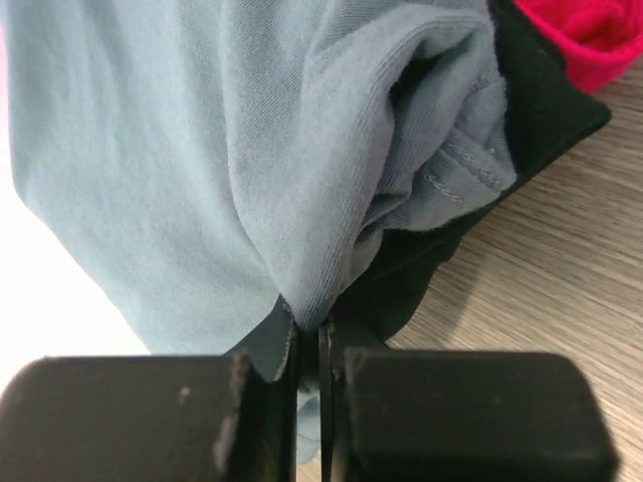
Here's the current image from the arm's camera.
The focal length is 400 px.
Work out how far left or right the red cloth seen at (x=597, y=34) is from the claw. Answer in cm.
right 7.5 cm
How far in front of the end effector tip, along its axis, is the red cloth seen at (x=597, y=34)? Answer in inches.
about 1.0 in
